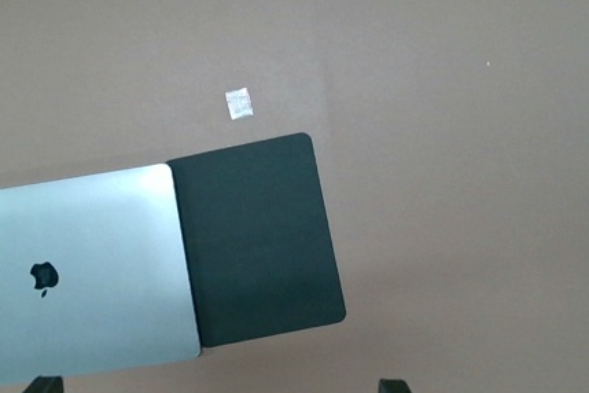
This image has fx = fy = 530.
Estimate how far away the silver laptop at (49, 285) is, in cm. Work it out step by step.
Actual size ≈ 20.6 cm
Opposite edges: (34, 184), (64, 374)
Size in the image = √((64 − 34)² + (374 − 184)²) = 192 px
Distance from the camera = focal length × actual size ÷ size in the image = 530 × 20.6 ÷ 192 = 56.9 cm
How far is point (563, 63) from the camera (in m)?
0.554
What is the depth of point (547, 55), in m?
0.554
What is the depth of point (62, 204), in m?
0.562
